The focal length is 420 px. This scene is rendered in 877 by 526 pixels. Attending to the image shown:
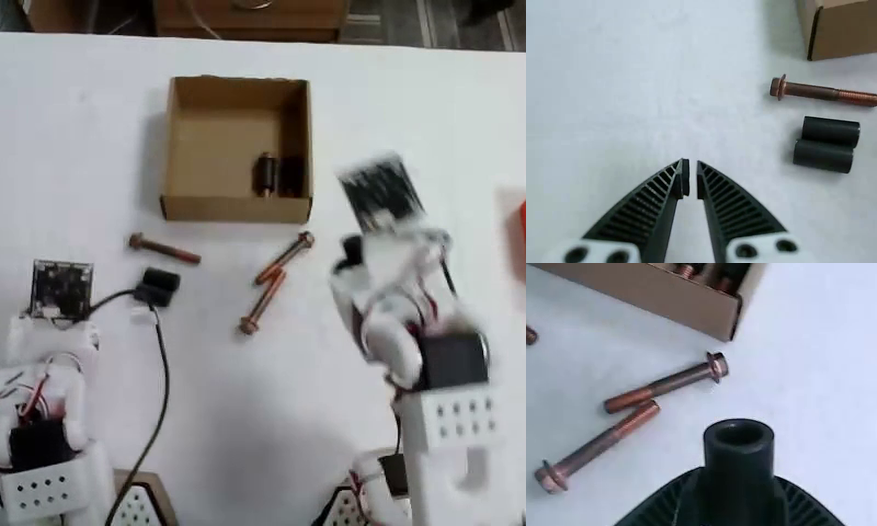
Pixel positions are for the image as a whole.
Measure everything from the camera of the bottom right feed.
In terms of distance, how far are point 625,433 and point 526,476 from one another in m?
0.057

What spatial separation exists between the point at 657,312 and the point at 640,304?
1.1 centimetres

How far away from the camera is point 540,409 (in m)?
0.257

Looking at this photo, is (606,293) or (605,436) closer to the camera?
(605,436)

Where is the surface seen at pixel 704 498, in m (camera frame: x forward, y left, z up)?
(0.129, -0.001, -0.032)

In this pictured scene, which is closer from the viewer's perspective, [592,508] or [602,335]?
[592,508]

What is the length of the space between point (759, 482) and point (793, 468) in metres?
0.136

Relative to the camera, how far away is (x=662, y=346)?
0.895 ft

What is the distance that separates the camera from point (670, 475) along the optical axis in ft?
0.804

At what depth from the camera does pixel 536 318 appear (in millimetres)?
276

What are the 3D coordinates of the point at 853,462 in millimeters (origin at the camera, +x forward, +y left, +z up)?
(249, -93, -42)

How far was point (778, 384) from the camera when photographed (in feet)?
0.872

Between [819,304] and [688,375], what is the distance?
0.346ft

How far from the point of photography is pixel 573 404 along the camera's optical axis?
10.19 inches

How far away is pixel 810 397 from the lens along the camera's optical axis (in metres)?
0.263

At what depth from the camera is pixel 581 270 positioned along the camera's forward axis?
10.63 inches
